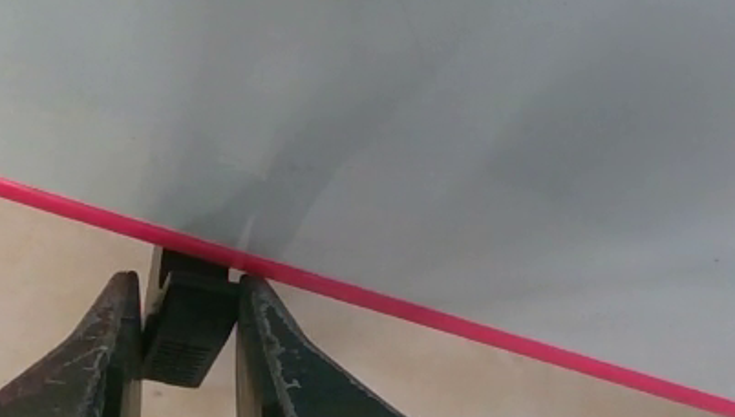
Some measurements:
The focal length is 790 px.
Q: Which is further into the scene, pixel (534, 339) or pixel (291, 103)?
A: Pixel (534, 339) is further.
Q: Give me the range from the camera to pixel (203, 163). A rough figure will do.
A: Estimated at 0.16 m.
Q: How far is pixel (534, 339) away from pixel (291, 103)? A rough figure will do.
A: I get 0.08 m.
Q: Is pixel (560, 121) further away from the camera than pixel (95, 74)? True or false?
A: true
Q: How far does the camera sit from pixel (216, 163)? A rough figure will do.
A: The depth is 0.16 m.
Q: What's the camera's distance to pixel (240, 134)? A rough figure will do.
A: It's roughly 0.16 m from the lens.
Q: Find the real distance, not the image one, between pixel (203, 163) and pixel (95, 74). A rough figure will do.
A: Straight line: 0.03 m.
